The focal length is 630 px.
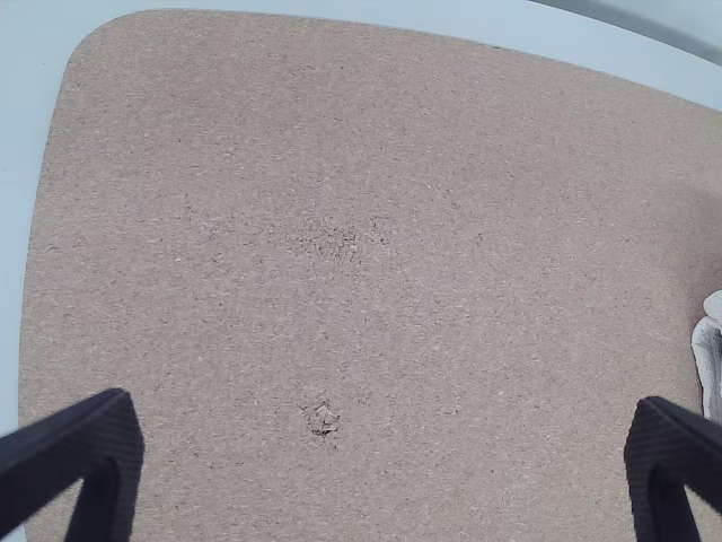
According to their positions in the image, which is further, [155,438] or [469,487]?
[469,487]

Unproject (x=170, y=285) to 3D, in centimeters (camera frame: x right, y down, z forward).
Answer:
(-8.2, 0.1, 22.3)

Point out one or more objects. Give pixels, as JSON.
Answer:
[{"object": "towel", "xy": [707, 350]}]

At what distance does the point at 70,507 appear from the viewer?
18.5cm

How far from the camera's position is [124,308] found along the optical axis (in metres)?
0.215

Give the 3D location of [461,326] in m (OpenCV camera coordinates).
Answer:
(0.030, 0.018, 0.254)

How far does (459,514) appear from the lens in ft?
0.756

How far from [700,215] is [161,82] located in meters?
0.299

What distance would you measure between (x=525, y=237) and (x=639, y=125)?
0.123m

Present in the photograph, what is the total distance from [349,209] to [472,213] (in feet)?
0.183

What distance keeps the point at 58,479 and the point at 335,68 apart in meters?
0.243

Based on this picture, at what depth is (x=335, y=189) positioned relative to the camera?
0.256m

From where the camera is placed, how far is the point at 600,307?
0.280m

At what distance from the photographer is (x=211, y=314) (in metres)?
0.225

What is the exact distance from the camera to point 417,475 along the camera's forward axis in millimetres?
231

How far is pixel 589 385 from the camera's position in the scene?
0.872 feet

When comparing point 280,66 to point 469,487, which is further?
point 280,66

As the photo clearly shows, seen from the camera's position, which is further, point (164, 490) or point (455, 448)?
point (455, 448)
